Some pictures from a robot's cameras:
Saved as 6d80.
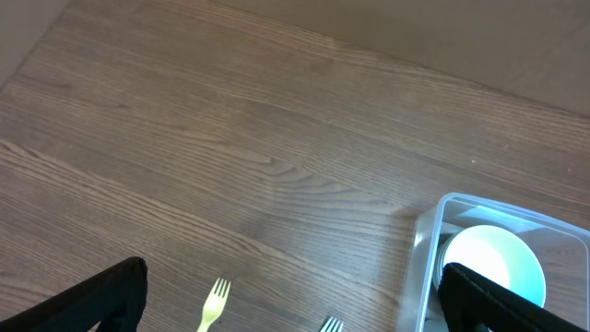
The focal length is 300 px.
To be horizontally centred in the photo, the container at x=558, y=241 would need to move left.
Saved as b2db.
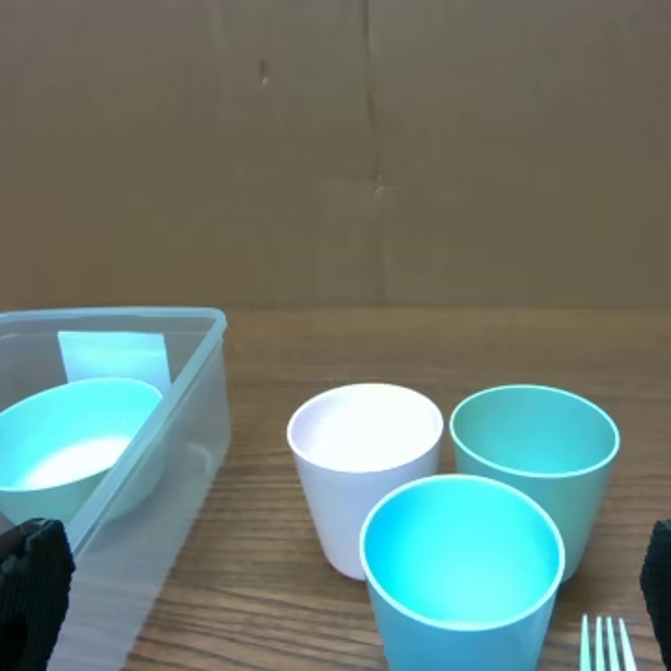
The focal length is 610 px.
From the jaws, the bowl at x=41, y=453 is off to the left as seen in the photo.
